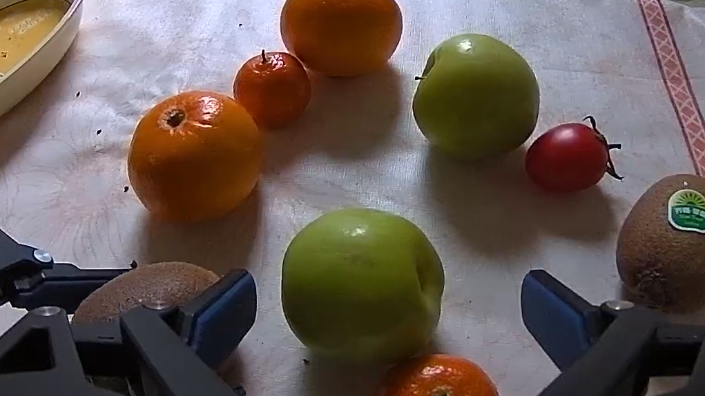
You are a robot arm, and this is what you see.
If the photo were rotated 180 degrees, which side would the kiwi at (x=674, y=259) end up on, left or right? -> left
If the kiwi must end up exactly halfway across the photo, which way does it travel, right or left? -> left
